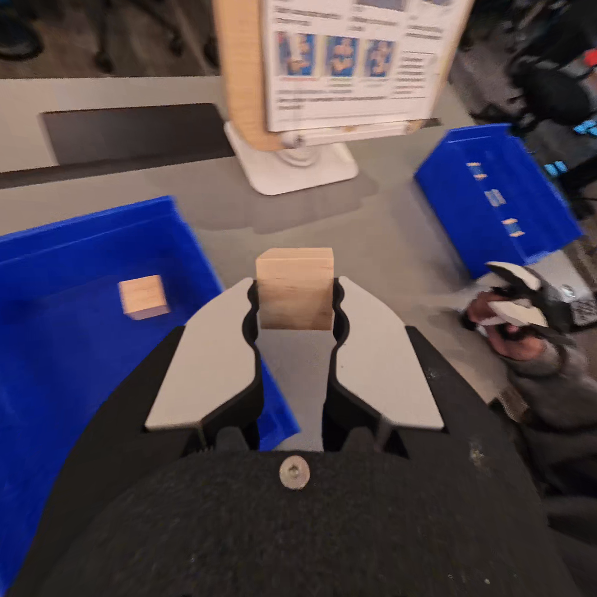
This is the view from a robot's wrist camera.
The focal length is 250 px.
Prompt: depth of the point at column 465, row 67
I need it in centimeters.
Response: 230.6

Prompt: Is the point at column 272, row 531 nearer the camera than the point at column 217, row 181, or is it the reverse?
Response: point at column 272, row 531

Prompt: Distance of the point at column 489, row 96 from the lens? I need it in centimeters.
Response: 227.4

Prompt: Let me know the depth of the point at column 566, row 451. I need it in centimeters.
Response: 42.9

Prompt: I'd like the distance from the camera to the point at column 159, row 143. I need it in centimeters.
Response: 39.9

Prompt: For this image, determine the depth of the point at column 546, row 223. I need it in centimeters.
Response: 53.2

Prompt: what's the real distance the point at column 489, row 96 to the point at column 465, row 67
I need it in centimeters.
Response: 34.9

